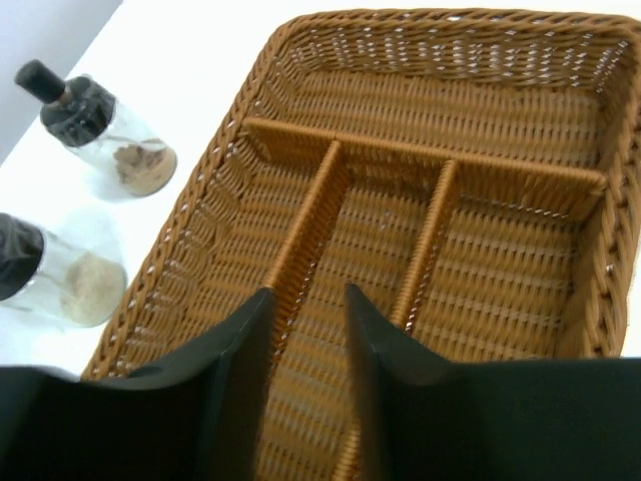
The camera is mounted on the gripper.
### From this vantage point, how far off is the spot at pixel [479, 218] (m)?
Around 0.283m.

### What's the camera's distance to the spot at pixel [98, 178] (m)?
Around 0.439m.

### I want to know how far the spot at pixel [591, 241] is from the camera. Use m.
Around 0.223m.

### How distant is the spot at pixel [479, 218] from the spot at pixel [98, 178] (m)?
Around 0.400m.

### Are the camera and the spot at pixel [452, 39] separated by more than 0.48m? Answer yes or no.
No.

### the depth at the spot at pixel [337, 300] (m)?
Around 0.292m.

